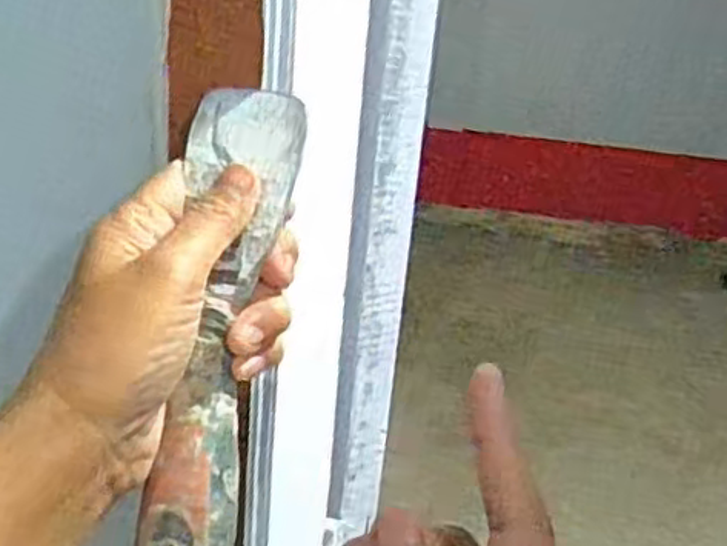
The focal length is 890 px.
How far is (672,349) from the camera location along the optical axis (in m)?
2.175

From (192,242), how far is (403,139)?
195 millimetres

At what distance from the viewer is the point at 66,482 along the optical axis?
0.276 m

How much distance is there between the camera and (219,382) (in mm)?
317

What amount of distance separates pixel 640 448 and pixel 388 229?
1831 mm

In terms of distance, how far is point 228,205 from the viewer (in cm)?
31.7

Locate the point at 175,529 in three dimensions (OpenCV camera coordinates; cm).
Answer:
(-6.4, 8.8, 30.8)

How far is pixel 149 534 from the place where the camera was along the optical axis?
31.0 cm

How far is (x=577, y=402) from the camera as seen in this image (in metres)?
2.285

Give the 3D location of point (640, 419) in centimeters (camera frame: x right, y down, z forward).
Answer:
(68.5, 36.2, 217.2)

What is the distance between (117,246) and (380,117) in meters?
0.194

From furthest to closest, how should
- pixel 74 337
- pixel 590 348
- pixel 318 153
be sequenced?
pixel 590 348
pixel 318 153
pixel 74 337

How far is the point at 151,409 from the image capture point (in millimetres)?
290

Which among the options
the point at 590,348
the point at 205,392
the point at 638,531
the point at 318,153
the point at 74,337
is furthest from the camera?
the point at 590,348

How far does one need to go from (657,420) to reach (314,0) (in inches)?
76.24

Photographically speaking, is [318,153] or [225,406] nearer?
[225,406]

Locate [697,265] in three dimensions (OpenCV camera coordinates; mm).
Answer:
(875, -20, 2294)

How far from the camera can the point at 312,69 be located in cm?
43.3

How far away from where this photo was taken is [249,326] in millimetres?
311

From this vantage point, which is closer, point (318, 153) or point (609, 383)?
point (318, 153)

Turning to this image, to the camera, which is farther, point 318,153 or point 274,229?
point 318,153

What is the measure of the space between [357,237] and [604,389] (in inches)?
75.10

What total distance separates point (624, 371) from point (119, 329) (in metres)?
2.106
